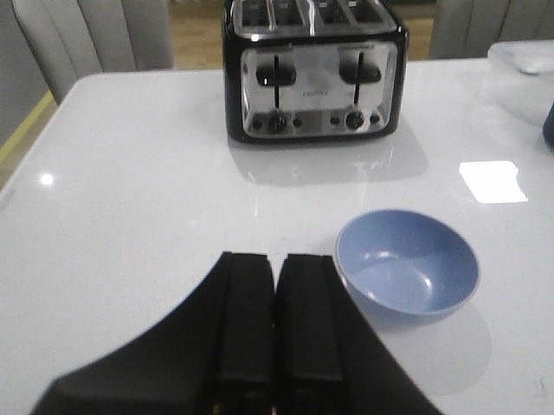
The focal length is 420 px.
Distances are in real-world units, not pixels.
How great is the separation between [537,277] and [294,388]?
1.570 ft

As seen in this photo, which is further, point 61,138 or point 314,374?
point 61,138

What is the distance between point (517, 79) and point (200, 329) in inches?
30.00

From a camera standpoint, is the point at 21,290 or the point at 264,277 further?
the point at 21,290

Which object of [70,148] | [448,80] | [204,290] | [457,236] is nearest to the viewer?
[204,290]

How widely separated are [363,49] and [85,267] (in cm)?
43.7

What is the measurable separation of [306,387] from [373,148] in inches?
23.80

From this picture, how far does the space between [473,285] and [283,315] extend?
34.9 cm

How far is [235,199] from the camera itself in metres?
0.563

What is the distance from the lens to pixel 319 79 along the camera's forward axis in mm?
590

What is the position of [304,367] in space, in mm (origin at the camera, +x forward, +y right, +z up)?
(73, 5, -31)

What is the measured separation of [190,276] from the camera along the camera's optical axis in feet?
1.529

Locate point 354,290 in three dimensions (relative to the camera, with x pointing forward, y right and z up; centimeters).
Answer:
(38.5, 6.9, -9.2)

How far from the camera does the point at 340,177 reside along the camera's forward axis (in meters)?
0.595

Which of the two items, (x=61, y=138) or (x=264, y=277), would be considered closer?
(x=264, y=277)

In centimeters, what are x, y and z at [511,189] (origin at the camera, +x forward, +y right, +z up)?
(56.8, 31.0, -0.2)

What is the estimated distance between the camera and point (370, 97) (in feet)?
2.008

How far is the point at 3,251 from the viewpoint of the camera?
502mm

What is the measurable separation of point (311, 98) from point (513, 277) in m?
0.339

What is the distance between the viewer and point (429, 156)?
0.631m

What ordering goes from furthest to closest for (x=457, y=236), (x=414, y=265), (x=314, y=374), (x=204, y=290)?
1. (x=414, y=265)
2. (x=457, y=236)
3. (x=204, y=290)
4. (x=314, y=374)

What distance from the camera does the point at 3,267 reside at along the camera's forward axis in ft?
1.583

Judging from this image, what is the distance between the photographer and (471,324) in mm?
415
